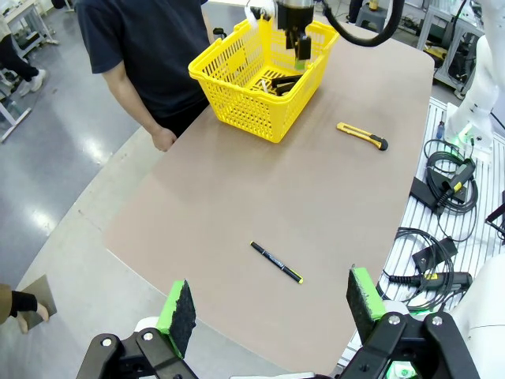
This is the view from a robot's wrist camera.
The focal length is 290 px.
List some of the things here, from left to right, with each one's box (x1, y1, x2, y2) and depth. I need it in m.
- yellow plastic basket: [189, 21, 339, 143], 0.747 m
- yellow utility knife: [337, 122, 388, 151], 0.684 m

